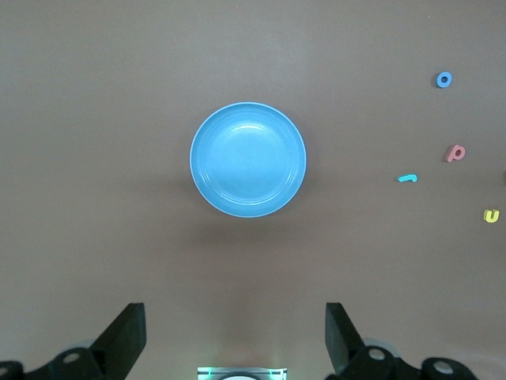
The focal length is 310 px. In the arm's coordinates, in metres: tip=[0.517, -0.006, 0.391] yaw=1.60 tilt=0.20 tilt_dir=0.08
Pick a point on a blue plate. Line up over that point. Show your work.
Blue plate: pixel (247, 158)
Going straight down, the gripper lands at: (246, 164)
Error right in the picture ≈ 0.000 m
Error up in the picture ≈ 0.011 m
Picture right, in the arm's axes = (cos(yaw), sin(yaw)) = (cos(1.60), sin(1.60)) = (-0.029, 1.000)
Picture up, in the arm's axes = (-sin(yaw), cos(yaw)) = (-1.000, -0.029)
Move = error right · picture right + error up · picture up = 0.000 · (-0.029, 1.000) + 0.011 · (-1.000, -0.029) = (-0.011, 0.000) m
Goal = tip + move = (0.517, -0.006) + (-0.011, 0.000) = (0.506, -0.006) m
Distance to move = √((-0.011)² + 0.000²) = 0.011 m
Already lined up (within 0.02 m)? 0.011 < 0.02, so yes
